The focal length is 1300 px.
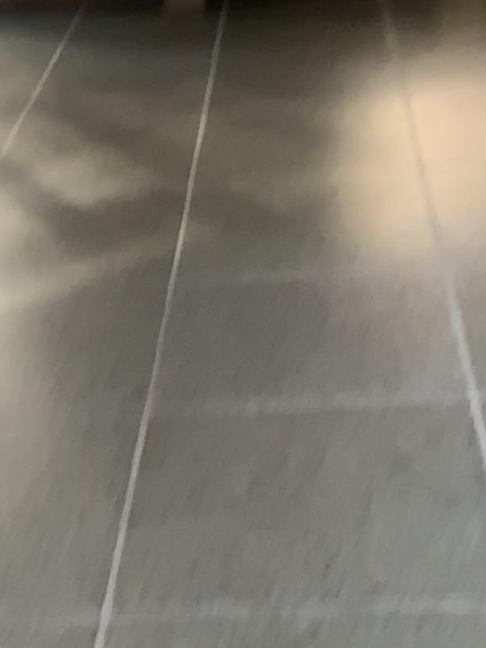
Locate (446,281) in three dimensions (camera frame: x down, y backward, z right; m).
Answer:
(-0.10, -3.26, 0.50)

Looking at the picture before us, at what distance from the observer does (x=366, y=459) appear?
8.45 ft

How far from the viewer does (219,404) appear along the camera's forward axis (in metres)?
2.82

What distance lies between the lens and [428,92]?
183 inches

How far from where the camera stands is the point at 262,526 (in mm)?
2400

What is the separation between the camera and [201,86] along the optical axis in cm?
501

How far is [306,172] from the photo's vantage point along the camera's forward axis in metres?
4.06

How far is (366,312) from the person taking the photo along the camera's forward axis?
124 inches

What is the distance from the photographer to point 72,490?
101 inches

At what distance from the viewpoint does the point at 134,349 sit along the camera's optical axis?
10.1 ft
